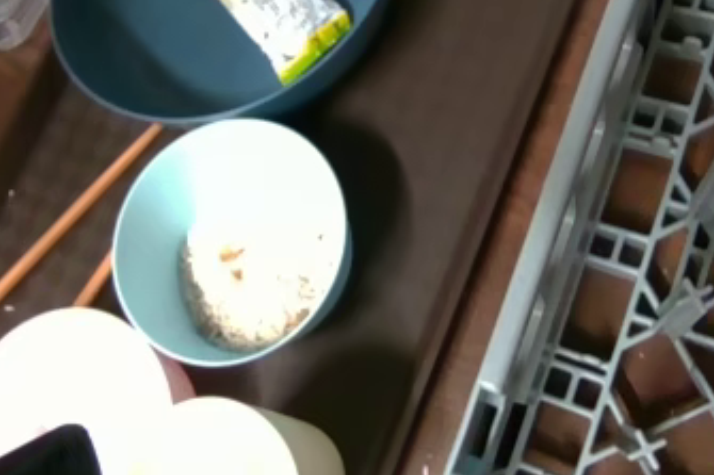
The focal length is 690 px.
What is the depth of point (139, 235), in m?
0.345
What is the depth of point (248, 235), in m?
0.359
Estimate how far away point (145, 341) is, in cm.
31.8
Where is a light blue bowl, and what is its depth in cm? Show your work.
Position in the image: (244, 167)
Opposite edges: (119, 297), (338, 187)
Size in the image = sqrt((338 - 119)^2 + (297 - 187)^2) = 245 px
Physical size ≈ 11.7 cm
Distance from the camera = focal length * physical size / size in the image = 690 * 11.7 / 245 = 33.0 cm
